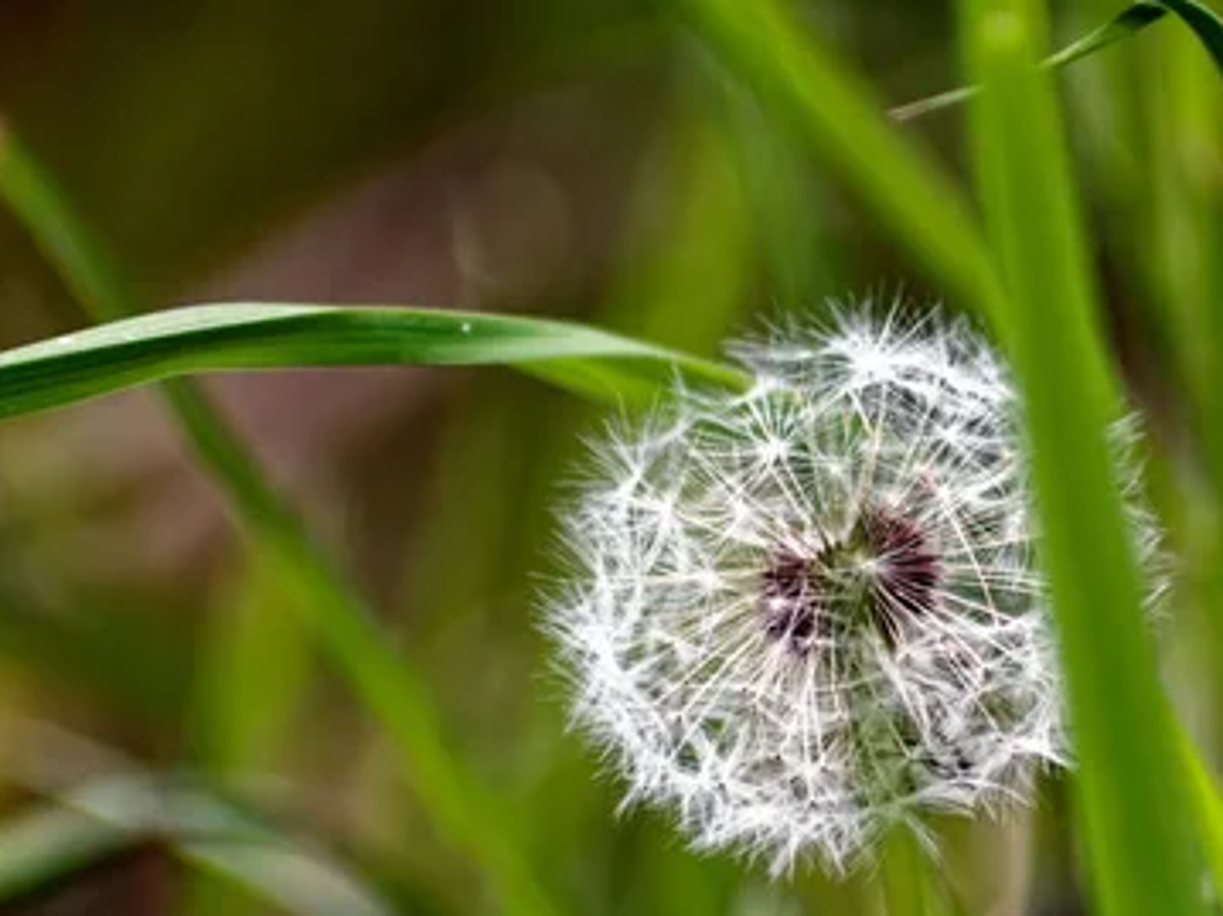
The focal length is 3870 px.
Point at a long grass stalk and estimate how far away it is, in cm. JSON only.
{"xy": [318, 597], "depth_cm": 34.5}
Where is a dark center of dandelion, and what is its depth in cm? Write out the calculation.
Pixel: (853, 583)
Edges: (764, 618), (938, 553)
Size in pixels = sqrt((938 - 764)^2 + (618 - 553)^2) = 186 px
Physical size: about 1.3 cm
Depth = focal length * physical size / size in pixels = 3870 * 1.3 / 186 = 27.0 cm
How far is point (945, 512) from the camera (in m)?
0.283
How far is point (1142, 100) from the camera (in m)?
0.414
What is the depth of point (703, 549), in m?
0.288
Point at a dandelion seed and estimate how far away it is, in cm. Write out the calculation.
Pixel: (815, 594)
Edges: (747, 853), (897, 314)
Size in pixels = sqrt((897 - 747)^2 + (853 - 314)^2) = 559 px
Physical size: about 4.1 cm
Depth = focal length * physical size / size in pixels = 3870 * 4.1 / 559 = 28.4 cm
